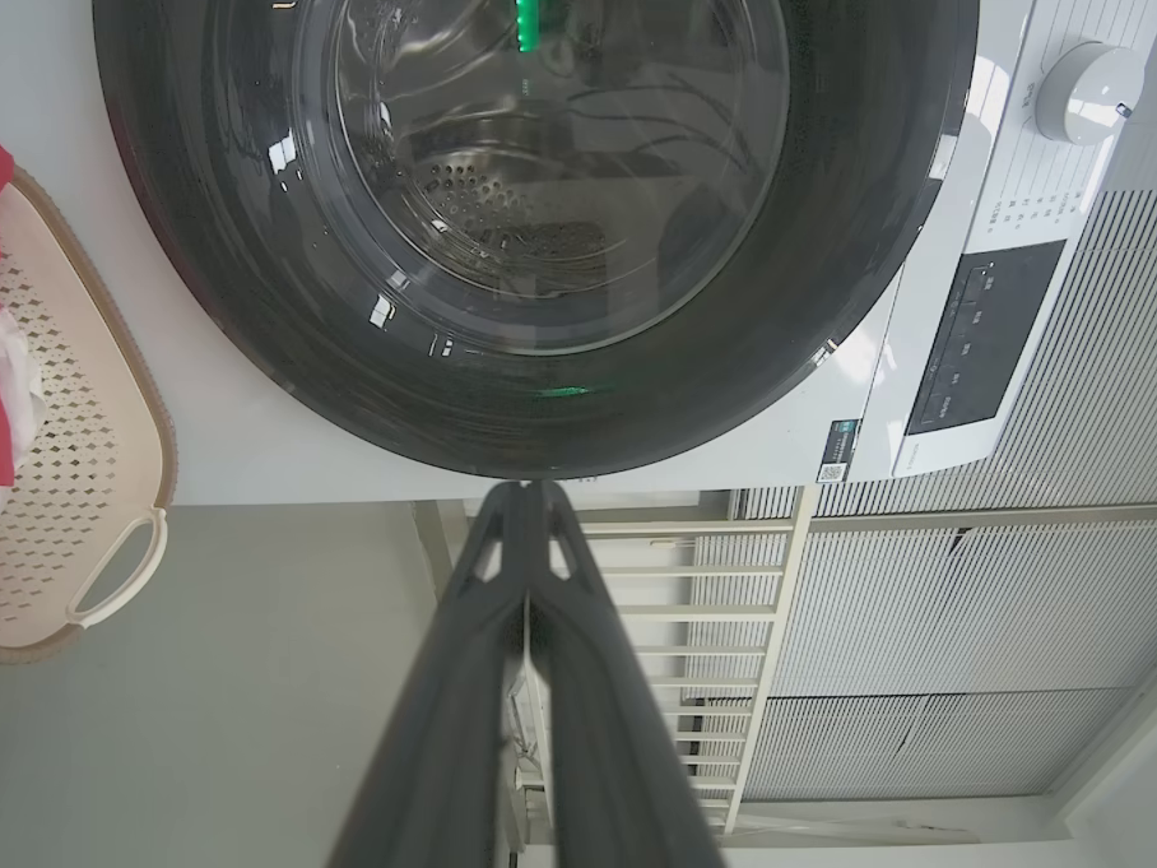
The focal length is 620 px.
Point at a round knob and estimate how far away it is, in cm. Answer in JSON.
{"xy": [1090, 89], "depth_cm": 34.4}
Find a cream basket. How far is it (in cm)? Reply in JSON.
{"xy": [91, 395], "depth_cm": 48.9}
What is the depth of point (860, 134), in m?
0.346
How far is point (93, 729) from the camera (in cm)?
59.6
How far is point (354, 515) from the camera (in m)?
1.298
